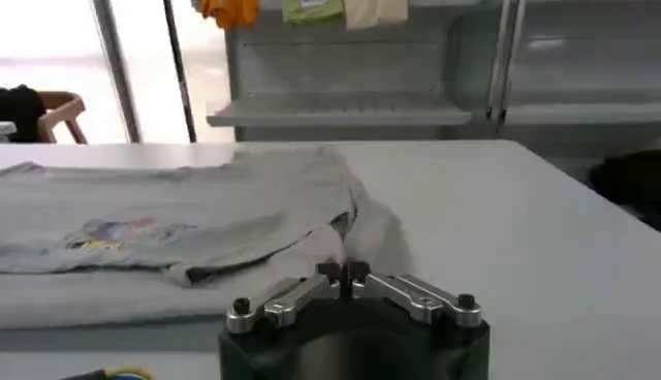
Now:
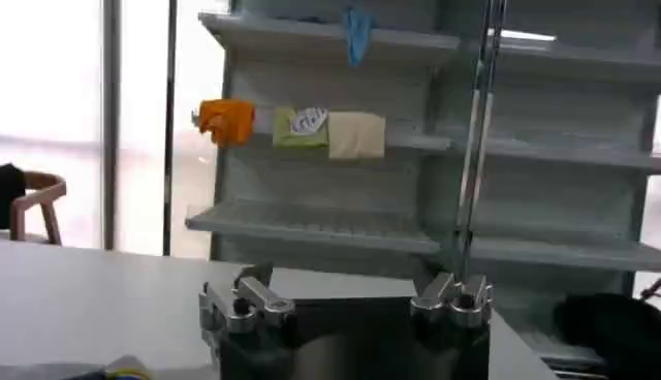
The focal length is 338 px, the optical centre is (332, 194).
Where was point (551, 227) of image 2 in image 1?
[592, 88]
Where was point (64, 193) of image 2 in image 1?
[83, 108]
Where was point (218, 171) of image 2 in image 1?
[230, 66]
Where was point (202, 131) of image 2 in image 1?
[205, 17]
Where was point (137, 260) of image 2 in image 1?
[171, 146]
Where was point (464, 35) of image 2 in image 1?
out of view
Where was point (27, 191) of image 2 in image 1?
[47, 110]
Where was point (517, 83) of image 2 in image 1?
out of view
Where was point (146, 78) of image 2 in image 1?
out of view
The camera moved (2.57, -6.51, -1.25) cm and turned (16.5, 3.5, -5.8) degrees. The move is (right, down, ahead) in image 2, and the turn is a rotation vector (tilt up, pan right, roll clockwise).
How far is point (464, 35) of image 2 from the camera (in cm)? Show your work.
Same point in image 1: out of view, so can't triangulate
Depth ≈ 114.6 cm
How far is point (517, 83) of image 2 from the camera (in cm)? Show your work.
Same point in image 1: out of view, so can't triangulate
Depth ≈ 144.7 cm
